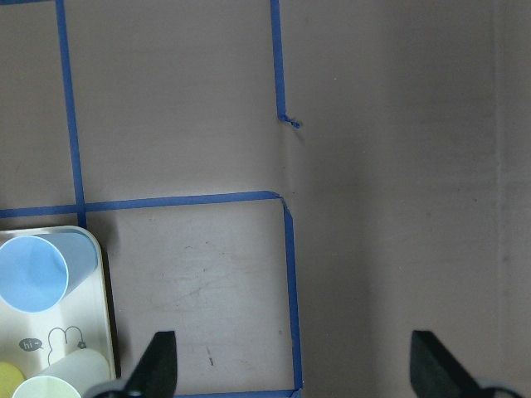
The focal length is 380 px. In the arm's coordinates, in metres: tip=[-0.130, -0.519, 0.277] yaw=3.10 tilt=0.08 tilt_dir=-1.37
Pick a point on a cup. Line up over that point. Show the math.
Cup: pixel (43, 267)
Spot straight below the gripper: (285, 242)
Gap right in the picture: about -0.274 m
Gap up in the picture: about -0.020 m
Picture right, in the arm's axes = (cos(yaw), sin(yaw)) = (cos(3.10), sin(3.10)) = (-0.999, 0.042)
Picture up, in the arm's axes = (-sin(yaw), cos(yaw)) = (-0.042, -0.999)
Move = gap right * picture right + gap up * picture up = -0.274 * (-0.999, 0.042) + (-0.020) * (-0.042, -0.999) = (0.275, 0.008) m
New position = tip + move = (-0.130, -0.519) + (0.275, 0.008) = (0.145, -0.511) m
Length of the move = sqrt(0.275^2 + 0.008^2) = 0.275 m
Lined up to begin with (within 0.02 m)? 0.275 >= 0.02, so no
